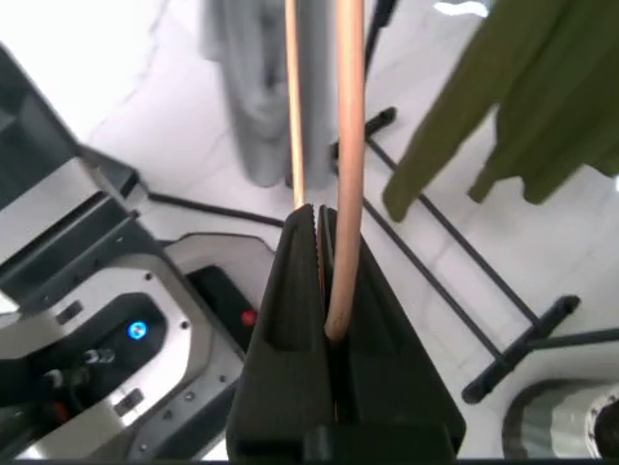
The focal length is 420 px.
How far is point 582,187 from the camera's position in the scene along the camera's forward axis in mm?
1278

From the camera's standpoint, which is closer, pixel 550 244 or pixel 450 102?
pixel 450 102

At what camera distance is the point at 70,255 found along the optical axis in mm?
417

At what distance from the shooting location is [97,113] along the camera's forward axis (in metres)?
1.204

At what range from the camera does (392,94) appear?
1.336 m

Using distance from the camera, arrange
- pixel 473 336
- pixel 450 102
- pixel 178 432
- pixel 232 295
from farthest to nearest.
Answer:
pixel 473 336 → pixel 232 295 → pixel 450 102 → pixel 178 432

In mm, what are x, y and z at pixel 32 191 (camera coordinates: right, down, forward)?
(-287, -42, 412)

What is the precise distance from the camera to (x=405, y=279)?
1139 millimetres

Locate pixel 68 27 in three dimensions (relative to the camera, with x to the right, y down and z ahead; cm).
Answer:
(-77.8, -66.3, 128.6)

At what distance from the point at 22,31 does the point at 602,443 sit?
199.6 centimetres

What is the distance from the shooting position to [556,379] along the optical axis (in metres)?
1.083

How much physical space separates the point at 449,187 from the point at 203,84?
0.809 meters

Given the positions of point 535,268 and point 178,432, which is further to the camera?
point 535,268

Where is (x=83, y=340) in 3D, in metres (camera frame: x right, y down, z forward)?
(-0.223, 0.106, 0.396)

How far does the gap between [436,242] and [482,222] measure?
0.513 ft

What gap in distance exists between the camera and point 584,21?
44.4 cm

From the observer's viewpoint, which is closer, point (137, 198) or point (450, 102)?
point (450, 102)

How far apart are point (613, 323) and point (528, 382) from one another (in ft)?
1.009

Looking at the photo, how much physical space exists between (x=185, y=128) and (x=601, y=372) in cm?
131.1

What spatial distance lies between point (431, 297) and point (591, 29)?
2.566ft

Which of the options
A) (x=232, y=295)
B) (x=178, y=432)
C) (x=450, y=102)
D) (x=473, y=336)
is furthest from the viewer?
(x=473, y=336)

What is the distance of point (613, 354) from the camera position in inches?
44.40

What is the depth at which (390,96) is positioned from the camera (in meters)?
1.334
